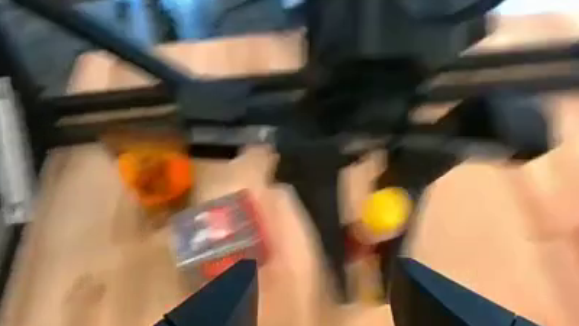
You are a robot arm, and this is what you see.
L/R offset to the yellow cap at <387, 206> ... right 2.8 centimeters
